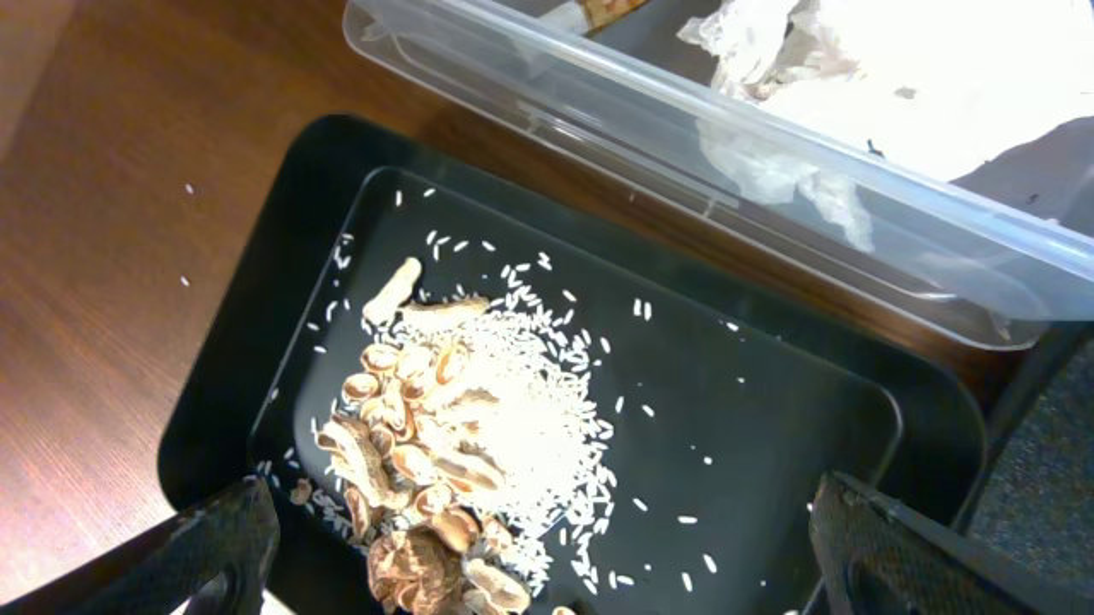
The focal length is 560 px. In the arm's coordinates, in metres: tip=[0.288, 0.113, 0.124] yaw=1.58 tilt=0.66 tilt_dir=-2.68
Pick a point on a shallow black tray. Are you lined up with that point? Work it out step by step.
Shallow black tray: pixel (845, 407)
Spot straight below the gripper: (650, 437)
Error right in the picture ≈ 0.069 m
Error up in the picture ≈ 0.013 m
Picture right, in the arm's axes = (cos(yaw), sin(yaw)) = (cos(1.58), sin(1.58)) = (-0.009, 1.000)
Picture up, in the arm's axes = (-sin(yaw), cos(yaw)) = (-1.000, -0.009)
Move = error right * picture right + error up * picture up = 0.069 * (-0.009, 1.000) + 0.013 * (-1.000, -0.009) = (-0.014, 0.069) m
New position = tip + move = (0.288, 0.113) + (-0.014, 0.069) = (0.274, 0.182) m
Distance to move = sqrt((-0.014)^2 + 0.069^2) = 0.070 m
Lined up (within 0.02 m)? 0.070 >= 0.02, so no
